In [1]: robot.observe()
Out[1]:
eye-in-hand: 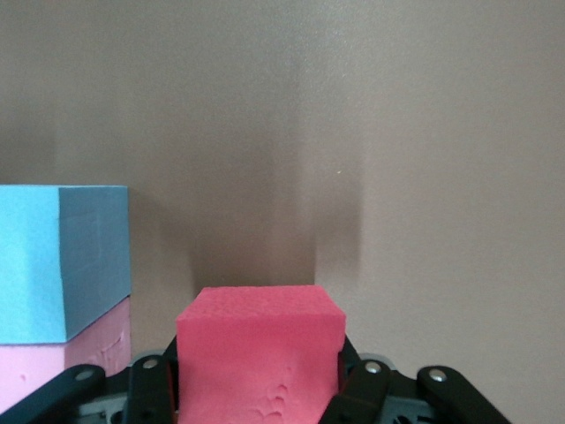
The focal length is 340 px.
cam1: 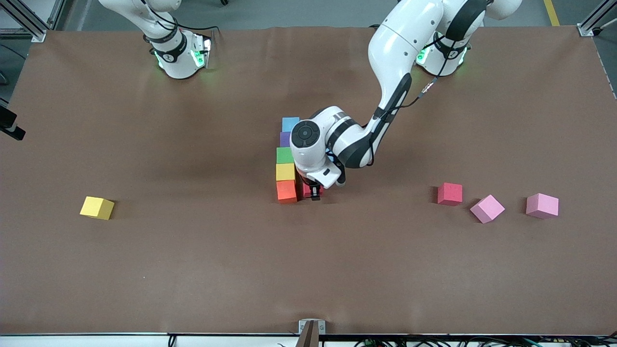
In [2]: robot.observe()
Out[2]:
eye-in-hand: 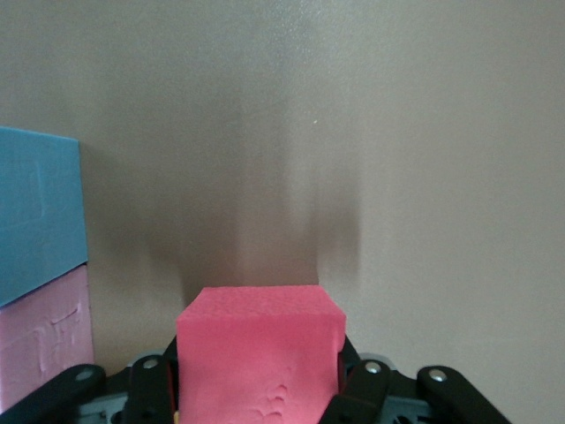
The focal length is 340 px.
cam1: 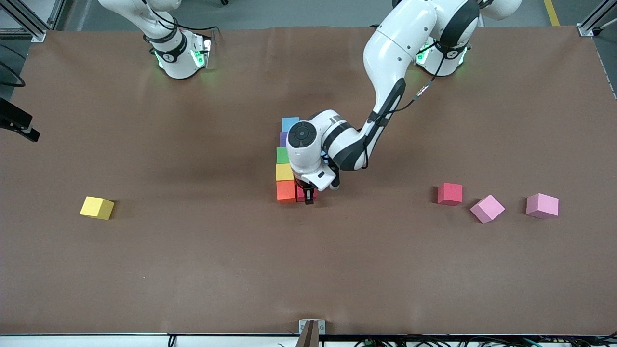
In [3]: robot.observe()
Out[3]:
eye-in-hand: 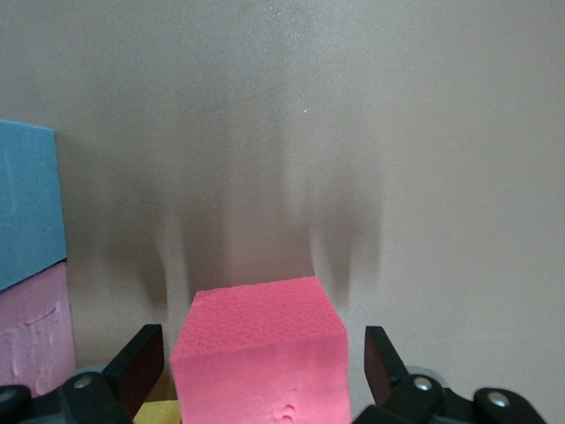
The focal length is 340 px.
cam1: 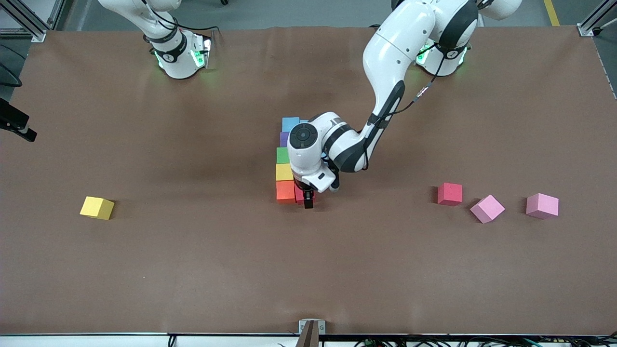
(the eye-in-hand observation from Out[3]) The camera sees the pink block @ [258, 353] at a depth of 11 cm.
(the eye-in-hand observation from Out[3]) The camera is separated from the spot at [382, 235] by 17 cm.
